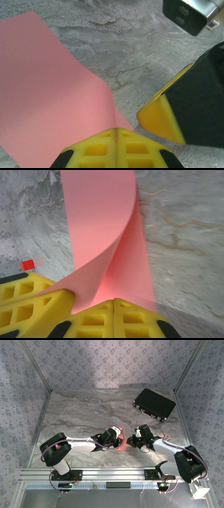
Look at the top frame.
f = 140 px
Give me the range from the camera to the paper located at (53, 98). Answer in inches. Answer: 5.3 in.
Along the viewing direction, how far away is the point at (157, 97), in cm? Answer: About 9.8 cm from the camera.
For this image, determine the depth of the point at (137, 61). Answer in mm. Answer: Maybe 189 mm.
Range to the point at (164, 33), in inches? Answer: Estimated at 9.0 in.
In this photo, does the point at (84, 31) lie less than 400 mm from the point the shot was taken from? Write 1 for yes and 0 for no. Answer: 1
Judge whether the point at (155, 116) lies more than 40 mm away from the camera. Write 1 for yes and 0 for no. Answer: 1
